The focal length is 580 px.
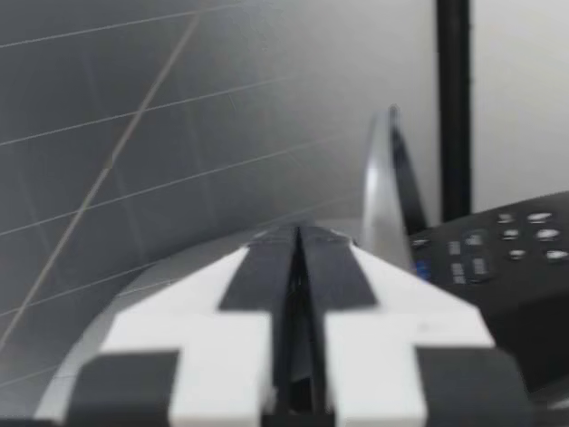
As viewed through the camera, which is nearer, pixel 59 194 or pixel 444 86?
pixel 59 194

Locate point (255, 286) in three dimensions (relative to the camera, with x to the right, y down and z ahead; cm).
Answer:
(-0.4, 1.0, 7.9)

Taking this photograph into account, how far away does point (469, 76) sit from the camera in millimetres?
434

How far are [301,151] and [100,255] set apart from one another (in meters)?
0.148

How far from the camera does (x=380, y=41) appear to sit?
0.399m

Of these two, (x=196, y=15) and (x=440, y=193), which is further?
(x=440, y=193)

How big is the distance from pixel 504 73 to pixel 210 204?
250 millimetres

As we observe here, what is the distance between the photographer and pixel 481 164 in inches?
18.16

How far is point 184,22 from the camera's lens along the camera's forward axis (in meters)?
0.338

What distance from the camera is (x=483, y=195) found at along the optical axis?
470 mm

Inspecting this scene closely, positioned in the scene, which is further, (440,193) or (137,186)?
(440,193)

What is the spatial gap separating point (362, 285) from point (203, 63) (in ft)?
0.978

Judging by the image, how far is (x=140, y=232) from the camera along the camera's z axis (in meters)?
0.368

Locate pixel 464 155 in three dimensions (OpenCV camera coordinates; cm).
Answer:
(14.0, -4.5, 44.4)

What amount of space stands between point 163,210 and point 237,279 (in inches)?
11.71

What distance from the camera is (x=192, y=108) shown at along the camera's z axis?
358 millimetres

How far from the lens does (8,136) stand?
12.47 inches

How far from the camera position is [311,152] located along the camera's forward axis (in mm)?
403

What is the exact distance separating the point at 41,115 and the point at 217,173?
11.1cm

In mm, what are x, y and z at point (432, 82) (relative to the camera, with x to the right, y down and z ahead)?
(111, -99, 430)

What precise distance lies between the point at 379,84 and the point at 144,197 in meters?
0.181
